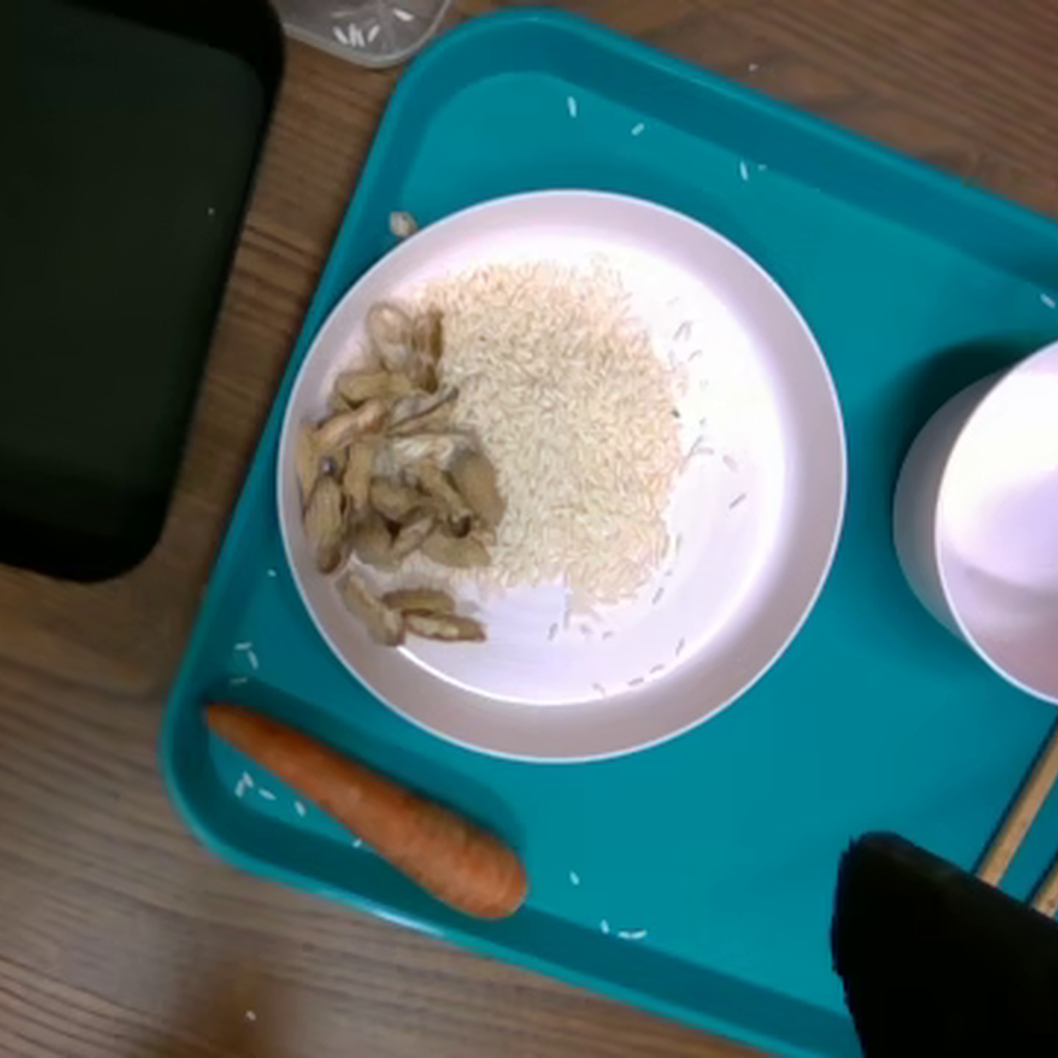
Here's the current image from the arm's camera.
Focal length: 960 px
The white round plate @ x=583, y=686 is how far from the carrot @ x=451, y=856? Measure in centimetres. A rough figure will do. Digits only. 7
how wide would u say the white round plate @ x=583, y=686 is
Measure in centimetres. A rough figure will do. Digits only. 19
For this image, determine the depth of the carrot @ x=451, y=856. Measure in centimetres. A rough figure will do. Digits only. 32
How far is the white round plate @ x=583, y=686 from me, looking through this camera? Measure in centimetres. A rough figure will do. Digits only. 34
